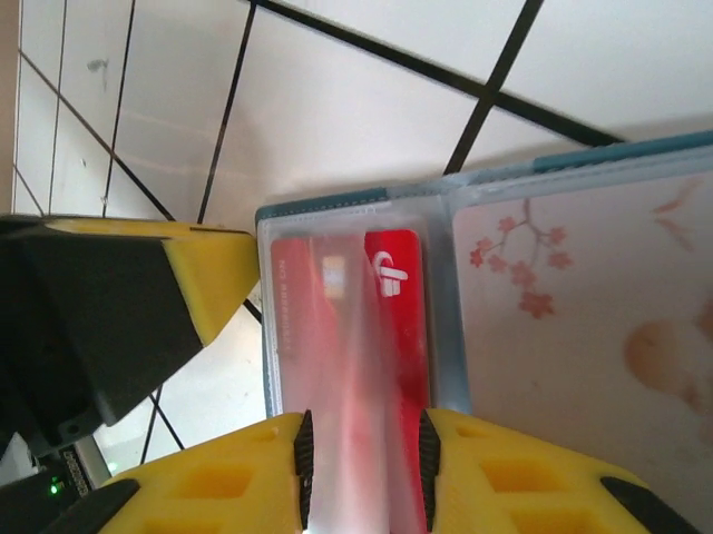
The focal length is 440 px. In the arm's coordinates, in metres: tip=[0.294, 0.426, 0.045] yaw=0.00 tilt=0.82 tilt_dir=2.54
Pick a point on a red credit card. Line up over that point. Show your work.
Red credit card: at (390, 279)
Going straight down, the gripper lands at: (417, 409)
Error right in the picture: about -0.006 m
Error up in the picture: about 0.031 m
Picture right, in the arm's axes = (cos(yaw), sin(yaw)) = (cos(0.00), sin(0.00)) = (1.000, 0.000)
Picture up, in the arm's axes = (-sin(yaw), cos(yaw)) = (0.000, 1.000)
Move = error right * picture right + error up * picture up = -0.006 * (1.000, 0.000) + 0.031 * (0.000, 1.000) = (-0.006, 0.031) m
New position = tip + move = (0.294, 0.426) + (-0.006, 0.031) = (0.288, 0.457) m
Length of the move = sqrt((-0.006)^2 + 0.031^2) = 0.032 m
Lined up already (within 0.02 m)? 0.032 >= 0.02, so no
